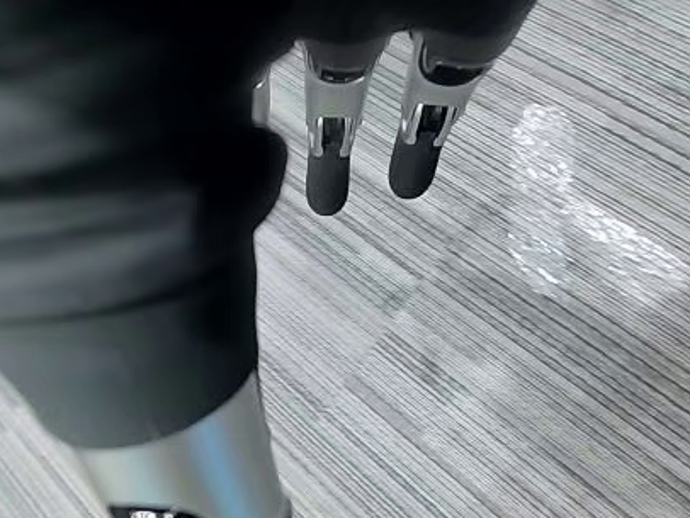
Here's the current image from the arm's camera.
depth from camera for the surface at 677,454
Options: 52 inches | 81 inches | 33 inches | 21 inches
Answer: 21 inches
what's the real distance the surface at 2,508 to the surface at 55,252
Options: 79 inches | 12 inches | 22 inches | 42 inches
Answer: 42 inches
What depth would a depth sensor at the camera report for the surface at 653,109?
Options: 22 inches | 33 inches
Answer: 22 inches
depth of the surface at 2,508
Options: 8 inches | 33 inches | 16 inches
Answer: 33 inches
